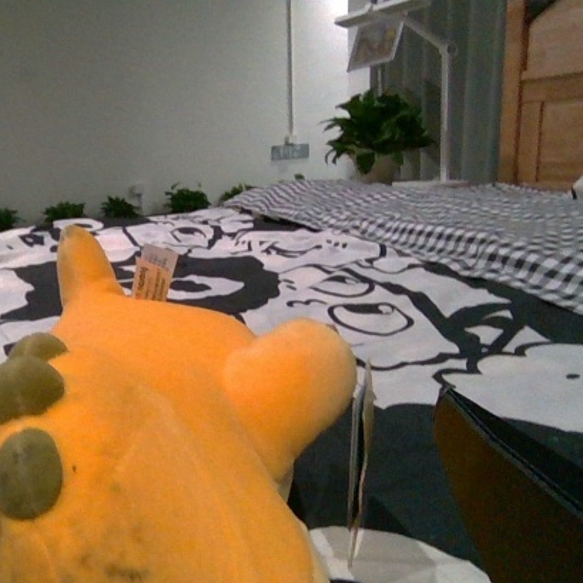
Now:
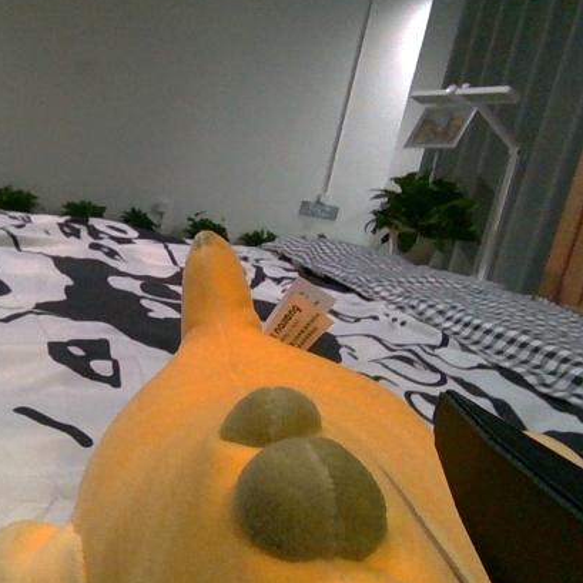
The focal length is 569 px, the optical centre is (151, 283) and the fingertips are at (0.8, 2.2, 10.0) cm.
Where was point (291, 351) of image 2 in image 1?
[132, 304]
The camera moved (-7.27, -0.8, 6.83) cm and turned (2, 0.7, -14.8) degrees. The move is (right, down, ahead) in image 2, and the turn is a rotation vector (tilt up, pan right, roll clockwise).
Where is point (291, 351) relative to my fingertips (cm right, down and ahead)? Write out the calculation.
In image 1: (132, 304)
Lens distortion: small
Without the rotation = (132, 304) rotated by (-2, -0.7, 14.8) degrees = (118, 317)
Shift in x = 118 − 291 = -173 px
Pixels from centre = 118 − 151 = -33 px
Depth = (focal length × move right − pixels from centre × move ahead) / shift = (569 × (-7.27) − (-33) × 6.83) / (-173) = (-4136.63 − (-225.39)) / (-173) = -3911.24 / (-173) = 22.6 cm
Right of the camera = (x − centre x) × depth / focal length = (291 − 151) × 22.6 / 569 = 5.6 cm
Down from the camera = (y − centre y) × depth / focal length = (351 − 283) × 22.6 / 569 = 2.7 cm
Offset = (right, down, depth) − fingertips = (5.6, 2.7, 22.6) − (0.8, 2.2, 10.0) = (4.8, 0.5, 12.6) cm
Is that point where the fingertips would close? no
